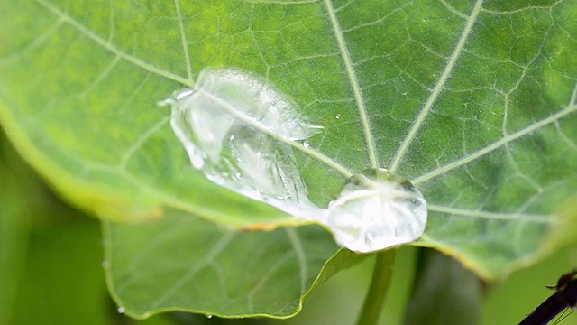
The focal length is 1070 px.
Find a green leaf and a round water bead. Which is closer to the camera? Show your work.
Green leaf: pixel (216, 266), depth: about 12.2 cm
Round water bead: pixel (377, 212), depth: about 9.8 cm
Comparison: 9.8 < 12.2
Closer: round water bead
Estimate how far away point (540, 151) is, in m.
0.10
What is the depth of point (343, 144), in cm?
9.9
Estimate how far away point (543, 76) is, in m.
0.10
